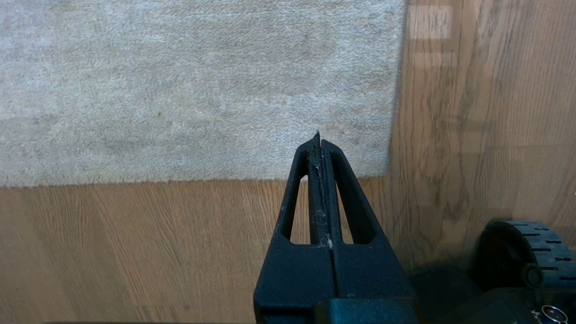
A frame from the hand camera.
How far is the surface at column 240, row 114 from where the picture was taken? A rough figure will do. approx. 0.45 meters
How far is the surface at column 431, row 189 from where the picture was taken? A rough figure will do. approx. 0.49 meters
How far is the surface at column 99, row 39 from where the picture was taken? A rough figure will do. approx. 0.42 meters
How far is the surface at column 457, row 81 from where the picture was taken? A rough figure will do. approx. 0.43 meters
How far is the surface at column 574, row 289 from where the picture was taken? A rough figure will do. approx. 0.35 meters
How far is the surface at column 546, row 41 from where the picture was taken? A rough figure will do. approx. 0.40 meters
